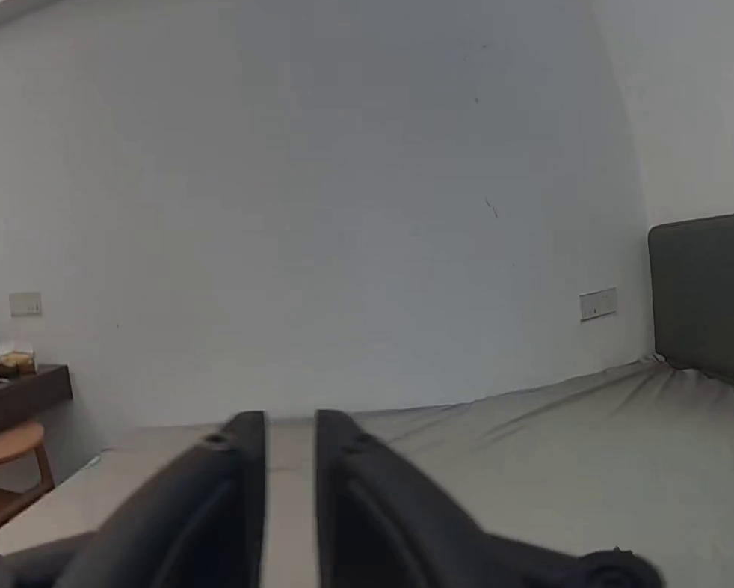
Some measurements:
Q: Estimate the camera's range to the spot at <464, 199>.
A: About 4.6 feet.
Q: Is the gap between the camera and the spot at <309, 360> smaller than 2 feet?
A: No.
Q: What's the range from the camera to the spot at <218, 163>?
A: About 4.4 feet.
